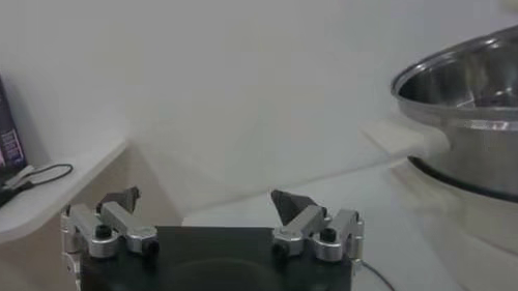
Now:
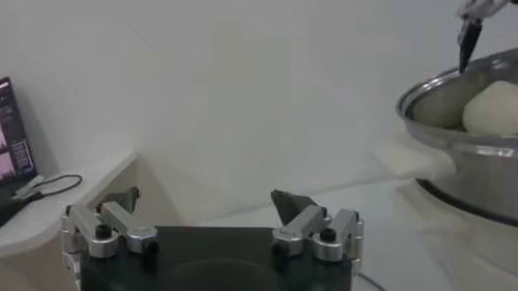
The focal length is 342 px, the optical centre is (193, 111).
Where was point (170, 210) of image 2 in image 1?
[163, 199]
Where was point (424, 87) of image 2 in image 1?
[418, 68]
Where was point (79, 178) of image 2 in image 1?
[70, 167]
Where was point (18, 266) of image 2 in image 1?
[10, 258]
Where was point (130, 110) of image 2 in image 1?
[121, 98]
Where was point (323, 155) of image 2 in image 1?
[317, 141]
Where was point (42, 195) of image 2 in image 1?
[33, 184]
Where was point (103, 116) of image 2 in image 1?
[93, 104]
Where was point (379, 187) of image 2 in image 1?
[373, 172]
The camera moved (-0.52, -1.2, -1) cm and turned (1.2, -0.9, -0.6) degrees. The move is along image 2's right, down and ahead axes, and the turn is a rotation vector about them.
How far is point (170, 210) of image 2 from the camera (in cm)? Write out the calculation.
Match in image 1: (163, 199)
Lens distortion: small
Corrected for the turn = (163, 199) rotated by (-1.2, 0.9, 0.6) degrees = (167, 206)
Disparity in y = 206 − 210 = -4 px, too small to triangulate
Estimated depth ≈ 78.9 cm
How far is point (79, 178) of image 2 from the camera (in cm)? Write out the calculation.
Match in image 1: (70, 167)
Lens distortion: small
Corrected for the turn = (70, 167) rotated by (-1.2, 0.9, 0.6) degrees = (75, 173)
Disparity in y = 173 − 178 = -5 px, too small to triangulate
Estimated depth ≈ 68.0 cm
